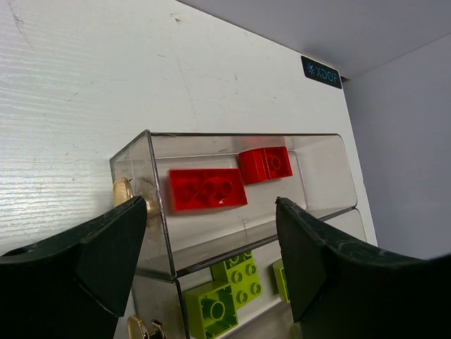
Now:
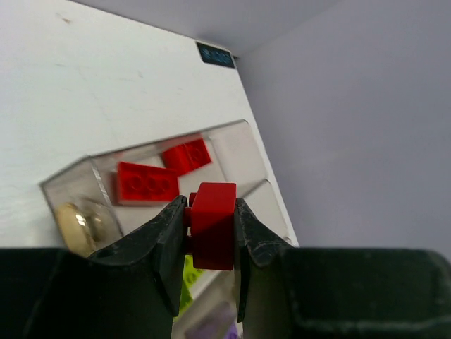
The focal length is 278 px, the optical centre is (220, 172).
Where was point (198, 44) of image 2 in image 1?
[303, 58]
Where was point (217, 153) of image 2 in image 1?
[301, 169]
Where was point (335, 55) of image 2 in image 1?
out of view
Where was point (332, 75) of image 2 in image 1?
out of view
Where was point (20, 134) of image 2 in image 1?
[109, 109]
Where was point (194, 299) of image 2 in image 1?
[242, 322]
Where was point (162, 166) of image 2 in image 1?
[238, 169]
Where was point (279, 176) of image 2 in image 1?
[377, 218]
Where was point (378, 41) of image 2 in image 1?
out of view
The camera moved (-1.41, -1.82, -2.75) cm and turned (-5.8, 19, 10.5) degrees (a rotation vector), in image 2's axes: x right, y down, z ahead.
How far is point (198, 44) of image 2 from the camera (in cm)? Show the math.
Same point in image 1: (303, 58)
Lens distortion: small
Without the rotation = (303, 58) rotated by (5.8, -19, -10.5) degrees = (186, 22)
Shift in y = 22 - 44 = -22 px
Pixels from centre = 22 - 172 = -150 px
Depth = (focal length * move down - pixels from centre * move ahead) / shift = (278 * (-1.82) - (-150) * (-2.75)) / (-22) = (-505.96 - 412.5) / (-22) = -918.46 / (-22) = 41.7 cm
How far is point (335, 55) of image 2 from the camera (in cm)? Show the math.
Same point in image 1: out of view, so can't triangulate
Depth: about 48.5 cm
